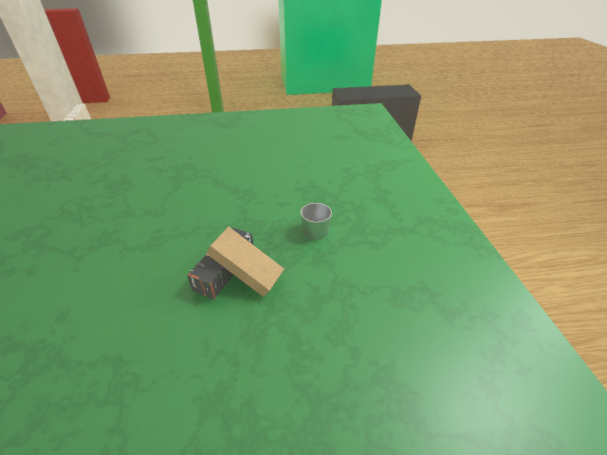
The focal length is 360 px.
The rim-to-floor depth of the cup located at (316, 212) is 3.4cm.
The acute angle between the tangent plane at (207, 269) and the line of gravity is 90 deg.
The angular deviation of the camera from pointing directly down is 49 deg.
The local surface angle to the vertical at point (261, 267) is 60 deg.
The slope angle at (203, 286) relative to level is 89 deg.
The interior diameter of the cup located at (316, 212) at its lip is 4.4cm.
